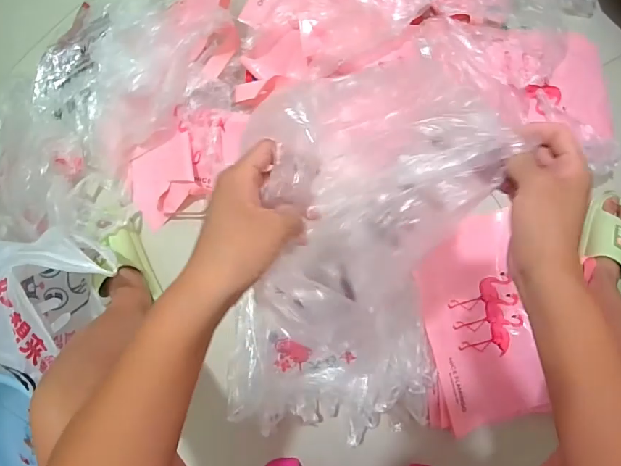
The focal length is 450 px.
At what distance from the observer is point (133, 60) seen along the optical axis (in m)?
0.668

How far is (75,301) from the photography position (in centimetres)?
78.0

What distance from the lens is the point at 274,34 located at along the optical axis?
674 millimetres

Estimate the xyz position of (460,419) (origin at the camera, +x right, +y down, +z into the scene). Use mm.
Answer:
(248, 307, 665)

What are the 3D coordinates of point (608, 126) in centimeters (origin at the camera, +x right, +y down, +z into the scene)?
(57.3, -22.8, 71.5)

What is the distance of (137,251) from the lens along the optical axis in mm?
729

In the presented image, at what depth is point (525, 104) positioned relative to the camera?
70.7 cm

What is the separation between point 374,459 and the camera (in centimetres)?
70.0

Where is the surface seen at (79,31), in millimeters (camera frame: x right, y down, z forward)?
(-508, -452, 809)

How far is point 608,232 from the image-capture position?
0.625m

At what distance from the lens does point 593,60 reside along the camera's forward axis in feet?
2.357

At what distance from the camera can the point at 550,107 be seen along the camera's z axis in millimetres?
711
